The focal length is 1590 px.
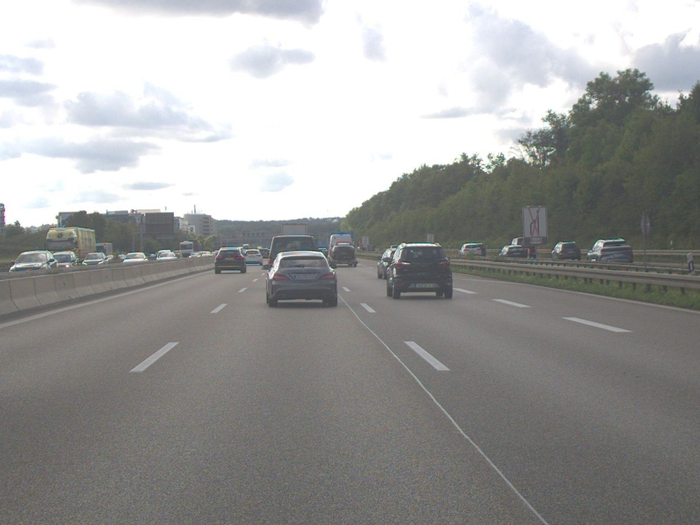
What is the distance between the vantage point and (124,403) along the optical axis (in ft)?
49.2

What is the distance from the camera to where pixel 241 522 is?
866cm

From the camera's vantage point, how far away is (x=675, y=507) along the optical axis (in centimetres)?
904

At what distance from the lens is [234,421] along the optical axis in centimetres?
1346

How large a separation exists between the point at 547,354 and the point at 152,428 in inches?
356

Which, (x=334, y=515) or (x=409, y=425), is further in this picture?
(x=409, y=425)

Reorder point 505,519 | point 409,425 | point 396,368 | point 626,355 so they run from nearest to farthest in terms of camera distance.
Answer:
point 505,519
point 409,425
point 396,368
point 626,355

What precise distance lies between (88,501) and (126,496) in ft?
1.15

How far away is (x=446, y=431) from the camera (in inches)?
498

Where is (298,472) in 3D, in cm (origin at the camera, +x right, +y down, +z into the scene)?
(-34, 136, 1043)

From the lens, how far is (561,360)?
20.0 m

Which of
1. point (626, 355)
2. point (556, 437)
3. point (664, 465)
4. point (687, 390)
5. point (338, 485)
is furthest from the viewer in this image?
point (626, 355)

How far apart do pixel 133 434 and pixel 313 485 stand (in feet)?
9.92

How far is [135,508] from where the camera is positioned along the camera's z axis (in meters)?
8.99

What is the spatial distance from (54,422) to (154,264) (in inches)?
2132

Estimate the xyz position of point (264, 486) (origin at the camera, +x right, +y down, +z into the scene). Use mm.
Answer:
(-530, 1382, 9884)

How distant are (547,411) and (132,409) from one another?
12.1ft

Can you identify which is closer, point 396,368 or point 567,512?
point 567,512

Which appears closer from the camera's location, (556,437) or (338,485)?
(338,485)

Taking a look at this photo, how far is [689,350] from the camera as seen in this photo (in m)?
21.6

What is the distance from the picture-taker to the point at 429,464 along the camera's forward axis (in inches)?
426

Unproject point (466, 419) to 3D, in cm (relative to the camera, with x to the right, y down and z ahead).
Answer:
(99, 132, 1356)

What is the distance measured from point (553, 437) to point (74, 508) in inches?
174
